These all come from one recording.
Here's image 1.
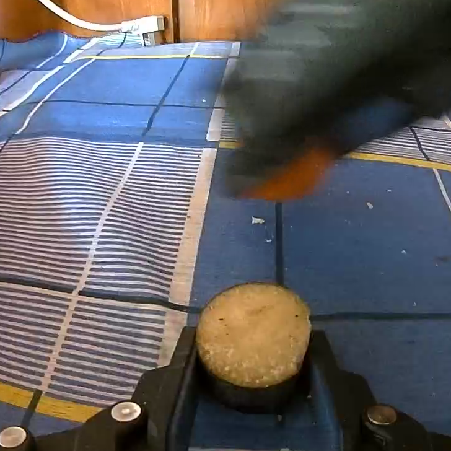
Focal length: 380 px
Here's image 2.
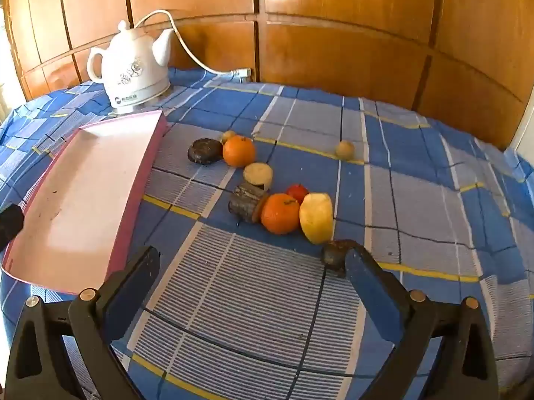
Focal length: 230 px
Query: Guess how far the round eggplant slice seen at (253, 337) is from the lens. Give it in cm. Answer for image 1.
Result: ~10.3 cm
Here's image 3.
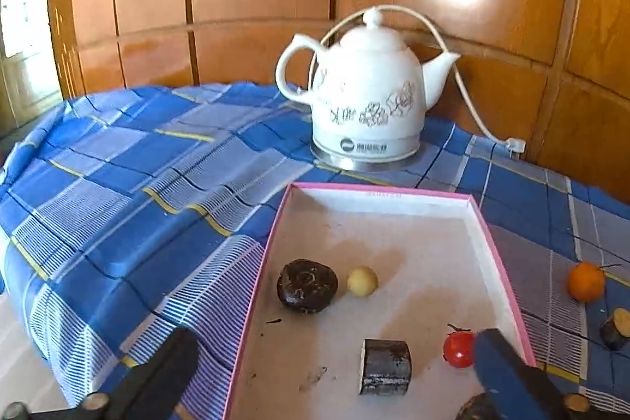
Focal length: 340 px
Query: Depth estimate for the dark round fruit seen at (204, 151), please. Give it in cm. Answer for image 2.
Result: ~28.1 cm
